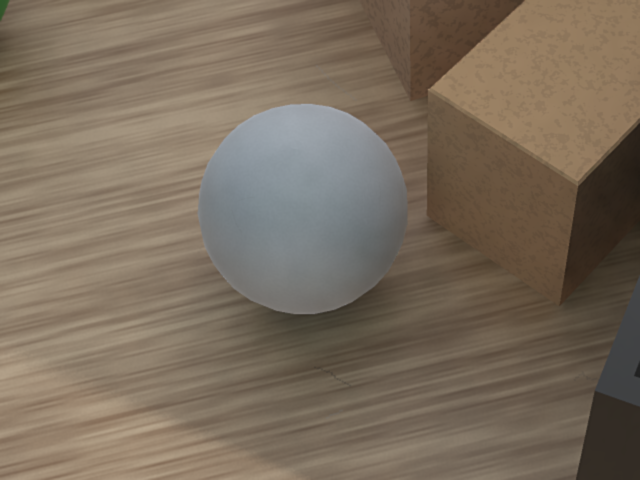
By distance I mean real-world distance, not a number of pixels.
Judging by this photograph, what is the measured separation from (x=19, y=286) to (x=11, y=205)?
0.113ft

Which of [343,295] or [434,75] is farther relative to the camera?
[434,75]

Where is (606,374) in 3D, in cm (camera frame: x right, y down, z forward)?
(6.5, 3.0, 33.1)

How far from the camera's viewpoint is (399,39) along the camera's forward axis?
20.42 inches

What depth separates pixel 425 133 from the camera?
20.63 inches

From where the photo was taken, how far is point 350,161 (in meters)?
0.441

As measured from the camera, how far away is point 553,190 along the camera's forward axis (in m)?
0.436

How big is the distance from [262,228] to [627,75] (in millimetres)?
120

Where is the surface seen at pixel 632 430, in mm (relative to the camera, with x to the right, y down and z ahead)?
(71, 44, 336)

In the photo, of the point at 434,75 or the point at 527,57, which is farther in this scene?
the point at 434,75

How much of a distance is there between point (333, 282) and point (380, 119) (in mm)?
102

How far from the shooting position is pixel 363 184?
44.0 cm

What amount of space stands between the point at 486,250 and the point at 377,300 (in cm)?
4.0

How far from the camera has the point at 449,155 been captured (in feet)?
1.526

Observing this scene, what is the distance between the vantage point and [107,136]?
53.1 cm

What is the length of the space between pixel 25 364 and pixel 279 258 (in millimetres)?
100

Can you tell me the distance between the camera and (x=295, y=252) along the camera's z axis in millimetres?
437

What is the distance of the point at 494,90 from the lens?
44.5cm

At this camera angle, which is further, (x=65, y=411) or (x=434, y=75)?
(x=434, y=75)

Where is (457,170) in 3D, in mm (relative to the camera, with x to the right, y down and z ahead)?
(44, -22, 468)

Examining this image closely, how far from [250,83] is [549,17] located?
127mm
